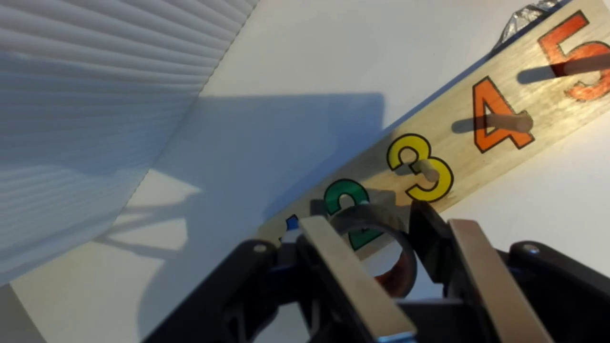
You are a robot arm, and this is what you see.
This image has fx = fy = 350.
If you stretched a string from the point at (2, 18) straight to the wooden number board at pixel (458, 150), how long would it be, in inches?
About 7.5 inches, straight-line.
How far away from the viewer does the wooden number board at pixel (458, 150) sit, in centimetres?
It's about 18.9 centimetres away.
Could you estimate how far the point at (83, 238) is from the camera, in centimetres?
Around 23.5 centimetres.
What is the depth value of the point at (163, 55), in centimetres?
The depth is 16.3 centimetres.
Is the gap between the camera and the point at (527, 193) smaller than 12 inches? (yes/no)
Yes
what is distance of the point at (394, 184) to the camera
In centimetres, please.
About 20.0 centimetres from the camera.
